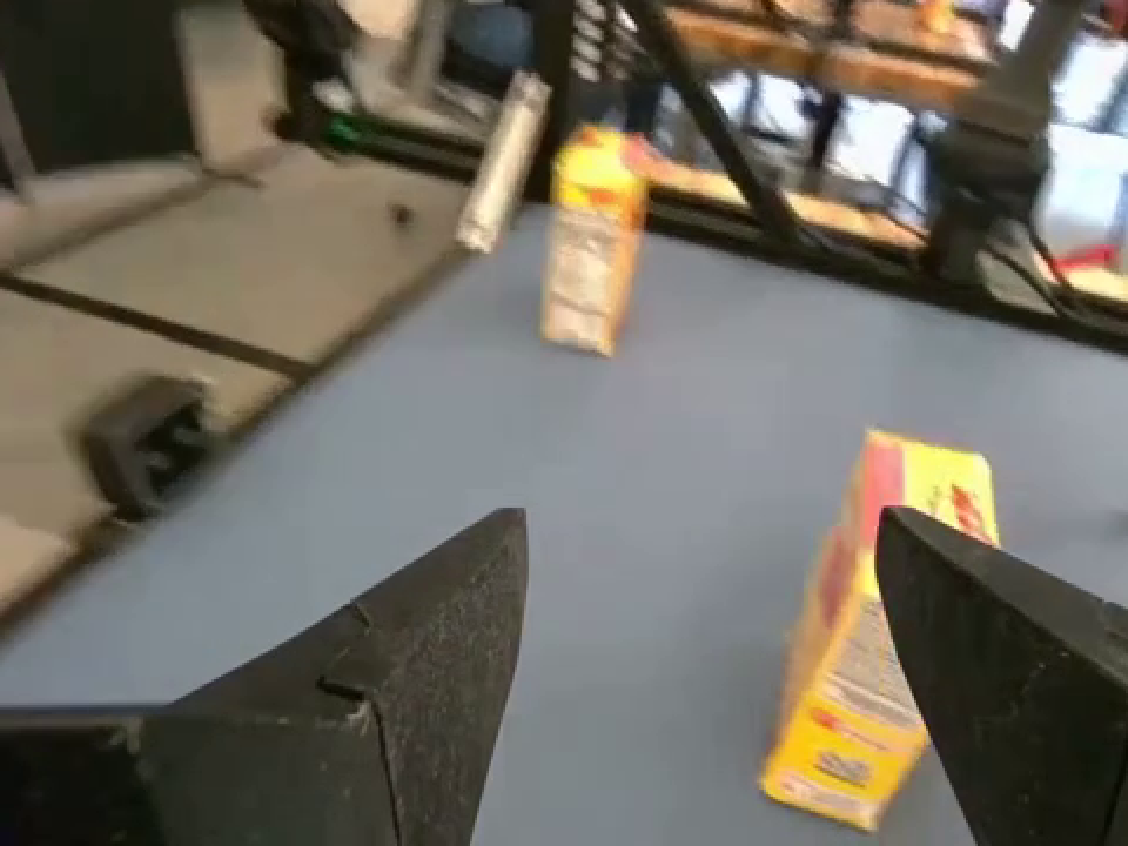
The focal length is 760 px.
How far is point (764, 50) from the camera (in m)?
1.518
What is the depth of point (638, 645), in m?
0.332
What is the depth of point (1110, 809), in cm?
6.3
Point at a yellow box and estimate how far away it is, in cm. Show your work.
Position in the image: (602, 156)
Opposite edges: (585, 349), (606, 129)
Apparent span = √((606 - 585)² + (349 - 129)²) = 221 px
Actual span ≈ 13.9 cm
Distance from the camera = focal length × actual span / apparent span = 760 × 13.9 / 221 = 47.8 cm
